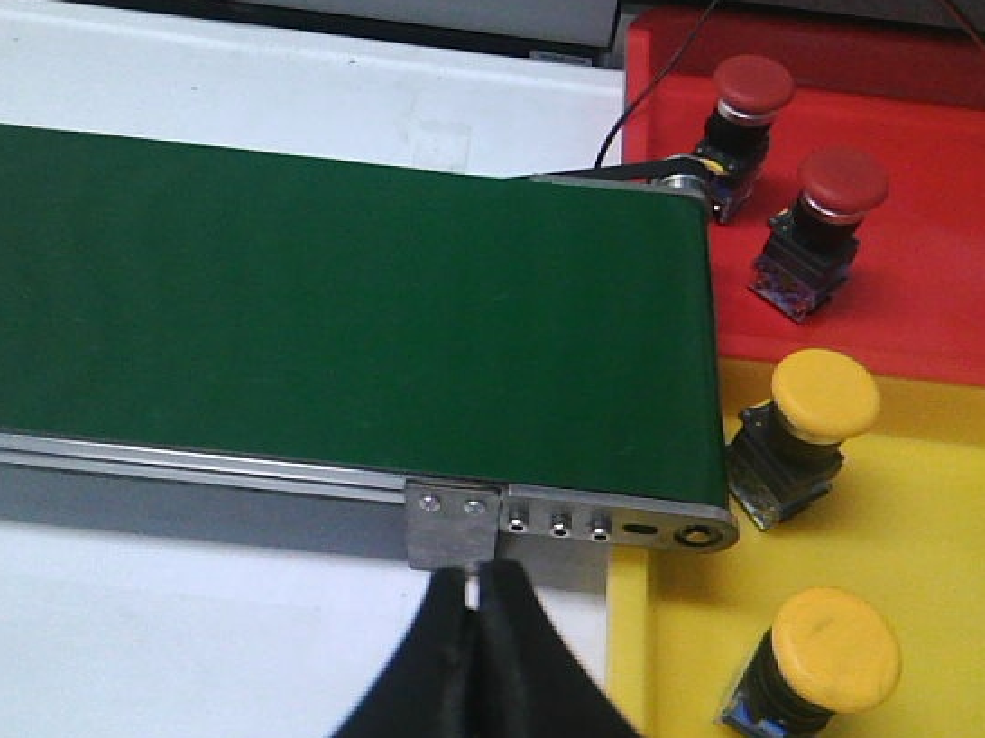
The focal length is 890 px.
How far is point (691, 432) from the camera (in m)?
0.313
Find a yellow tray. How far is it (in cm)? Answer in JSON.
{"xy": [935, 525], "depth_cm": 37.2}
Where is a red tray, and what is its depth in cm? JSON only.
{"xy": [946, 300], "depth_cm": 44.4}
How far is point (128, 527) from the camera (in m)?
0.359
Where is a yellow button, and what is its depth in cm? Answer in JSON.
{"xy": [834, 648], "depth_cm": 26.5}
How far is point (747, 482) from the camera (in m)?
0.360
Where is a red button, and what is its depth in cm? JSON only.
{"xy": [754, 83], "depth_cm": 41.6}
